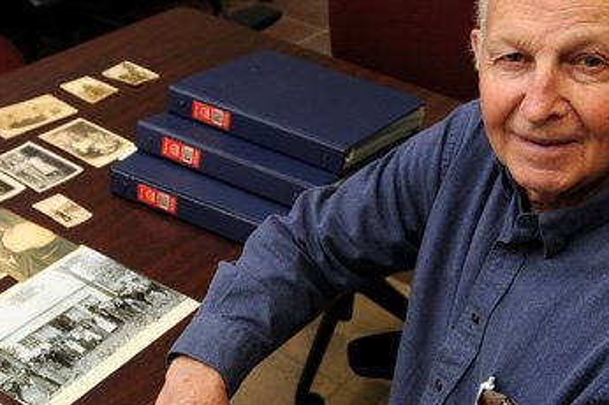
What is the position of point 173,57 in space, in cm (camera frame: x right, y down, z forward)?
(-27, -30, 188)

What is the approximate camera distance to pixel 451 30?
2104 millimetres

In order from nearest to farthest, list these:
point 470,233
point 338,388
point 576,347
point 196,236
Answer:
point 576,347
point 470,233
point 196,236
point 338,388

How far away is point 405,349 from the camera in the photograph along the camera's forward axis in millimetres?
1218

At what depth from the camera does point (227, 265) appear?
125cm

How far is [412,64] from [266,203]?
91 centimetres

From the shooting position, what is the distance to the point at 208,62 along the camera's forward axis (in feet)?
6.14

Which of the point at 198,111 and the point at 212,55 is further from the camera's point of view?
the point at 212,55

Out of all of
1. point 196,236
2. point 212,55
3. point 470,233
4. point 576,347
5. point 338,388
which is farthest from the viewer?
point 338,388

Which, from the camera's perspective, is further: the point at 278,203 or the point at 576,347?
the point at 278,203

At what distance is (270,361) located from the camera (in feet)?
7.59

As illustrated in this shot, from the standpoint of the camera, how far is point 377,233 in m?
1.27

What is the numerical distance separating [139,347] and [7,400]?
182 mm

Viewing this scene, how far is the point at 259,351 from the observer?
1.21 metres

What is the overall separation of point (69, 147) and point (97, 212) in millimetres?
195

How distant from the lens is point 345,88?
1602 mm

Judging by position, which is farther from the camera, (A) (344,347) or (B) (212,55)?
(A) (344,347)

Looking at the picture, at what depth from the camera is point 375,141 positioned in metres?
1.47

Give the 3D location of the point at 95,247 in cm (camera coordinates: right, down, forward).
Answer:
(-31, 7, 133)

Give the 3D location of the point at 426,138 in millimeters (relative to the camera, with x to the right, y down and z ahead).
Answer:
(161, -85, 1229)

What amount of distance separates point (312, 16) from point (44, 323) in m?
3.30

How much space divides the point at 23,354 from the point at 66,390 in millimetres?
83

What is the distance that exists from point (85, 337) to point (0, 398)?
5.6 inches
